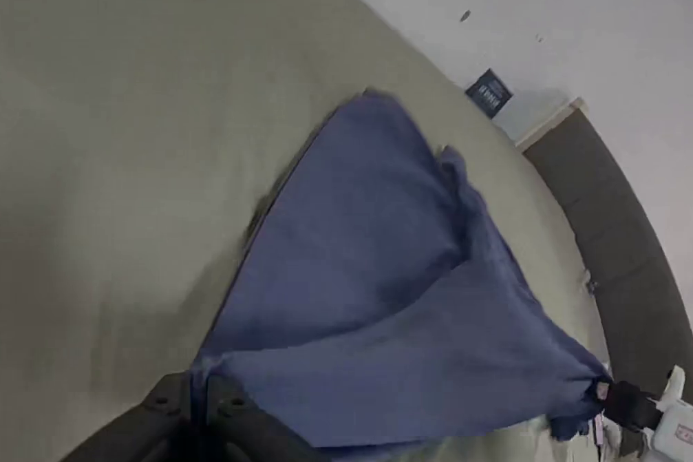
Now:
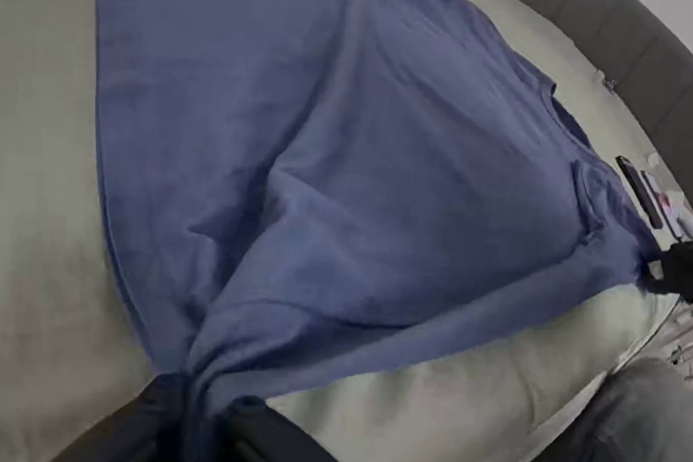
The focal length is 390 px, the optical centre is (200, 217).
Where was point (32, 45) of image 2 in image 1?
[132, 121]
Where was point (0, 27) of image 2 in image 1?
[102, 78]
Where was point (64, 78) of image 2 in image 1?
[156, 182]
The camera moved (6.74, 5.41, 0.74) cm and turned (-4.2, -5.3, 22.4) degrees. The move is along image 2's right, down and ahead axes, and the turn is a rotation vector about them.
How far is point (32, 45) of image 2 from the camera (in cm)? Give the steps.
Same point in image 1: (132, 121)
Lens distortion: too large to triangulate
Estimated depth ~ 22.8 cm
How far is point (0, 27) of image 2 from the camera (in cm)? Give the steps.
Same point in image 1: (102, 78)
Lens distortion: too large to triangulate
Estimated depth ~ 23.5 cm
